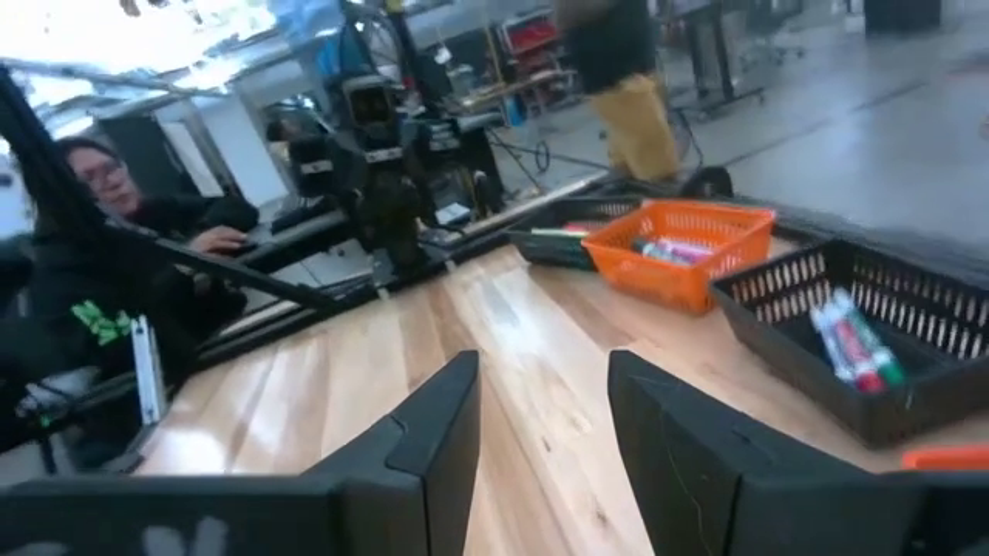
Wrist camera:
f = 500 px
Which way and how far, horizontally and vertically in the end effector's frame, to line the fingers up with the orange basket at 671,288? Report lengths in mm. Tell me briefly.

Move 141 millimetres to the right and 104 millimetres down.

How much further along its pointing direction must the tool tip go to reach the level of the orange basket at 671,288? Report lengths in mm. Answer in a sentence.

In the pointing direction, the distance still to close between the jaws and the orange basket at 671,288 is 311 millimetres.

